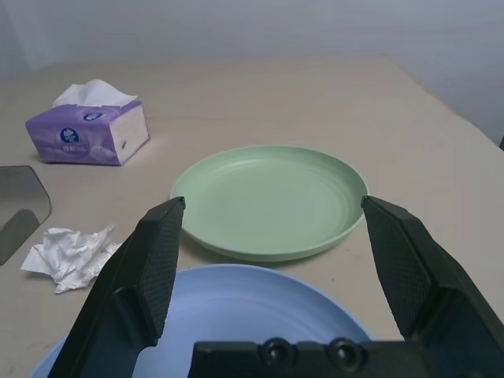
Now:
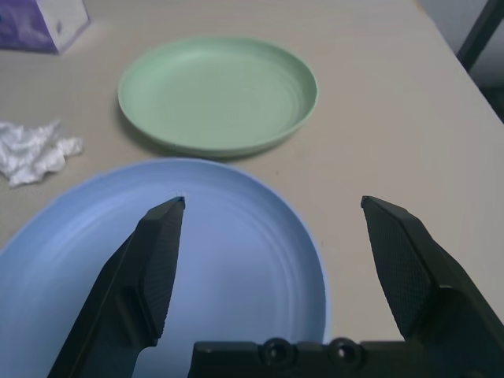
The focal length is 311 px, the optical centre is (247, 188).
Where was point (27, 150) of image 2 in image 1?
[80, 254]
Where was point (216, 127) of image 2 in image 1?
[263, 232]
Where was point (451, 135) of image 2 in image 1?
out of view
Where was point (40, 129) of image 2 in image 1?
[95, 233]
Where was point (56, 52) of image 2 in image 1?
[118, 164]
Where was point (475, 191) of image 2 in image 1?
out of view
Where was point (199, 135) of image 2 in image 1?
[246, 240]
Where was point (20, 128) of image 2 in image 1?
[77, 233]
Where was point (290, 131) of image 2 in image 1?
[341, 236]
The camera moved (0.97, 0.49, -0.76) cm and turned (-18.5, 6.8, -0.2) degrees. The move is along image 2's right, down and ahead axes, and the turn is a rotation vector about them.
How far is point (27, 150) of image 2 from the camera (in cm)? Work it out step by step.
In image 1: (80, 254)
Lens distortion: small
With the camera's turn undone = (80, 254) rotated by (18.5, -6.8, 0.2) degrees = (32, 153)
Shift in x = 32 - 27 = 5 px, too small to triangulate
Depth ~ 27.3 cm
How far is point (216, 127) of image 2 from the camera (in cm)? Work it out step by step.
In image 1: (263, 232)
Lens distortion: small
With the camera's turn undone = (263, 232) rotated by (18.5, -6.8, 0.2) degrees = (226, 131)
Shift in x = 226 - 216 = 10 px
Pixels from centre = 226 - 247 = -21 px
Depth = (focal length * move right - pixels from centre * move ahead) / shift = (311 * 0.97 - (-21) * (-0.76)) / 10 = (301.67 - 15.96) / 10 = 285.71 / 10 = 28.6 cm
